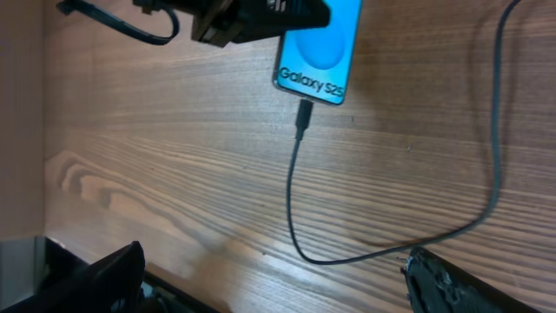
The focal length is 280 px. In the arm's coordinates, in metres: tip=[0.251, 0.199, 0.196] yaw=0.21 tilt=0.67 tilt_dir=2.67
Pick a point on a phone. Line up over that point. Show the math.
Phone: pixel (314, 63)
Going straight down, the gripper lands at: (388, 187)
Gap right in the image ≈ -0.048 m
Gap up in the image ≈ 0.108 m
Image right, in the arm's axes = (cos(yaw), sin(yaw)) = (cos(0.21), sin(0.21)) = (0.978, 0.208)
Image up, in the arm's axes = (-sin(yaw), cos(yaw)) = (-0.208, 0.978)
Move = gap right × image right + gap up × image up = -0.048 × (0.978, 0.208) + 0.108 × (-0.208, 0.978) = (-0.069, 0.096) m
New position = tip + move = (0.251, 0.199) + (-0.069, 0.096) = (0.182, 0.295) m
Length of the move = √((-0.069)² + 0.096²) = 0.118 m
Lined up already (within 0.02 m)? 0.118 ≥ 0.02, so no
